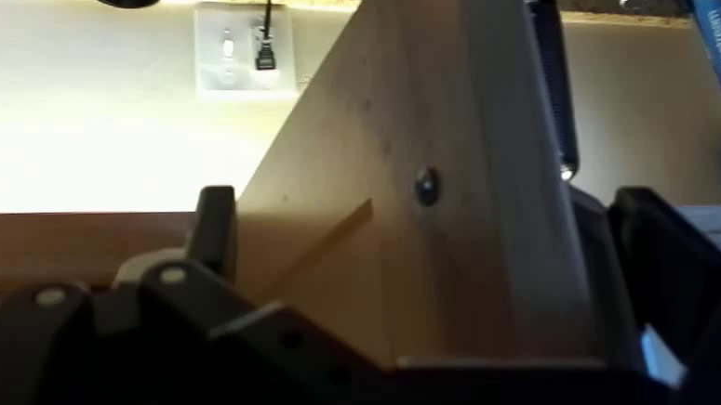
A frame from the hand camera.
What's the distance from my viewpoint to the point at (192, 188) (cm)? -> 81
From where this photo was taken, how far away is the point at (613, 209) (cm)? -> 17
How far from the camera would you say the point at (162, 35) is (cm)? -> 84
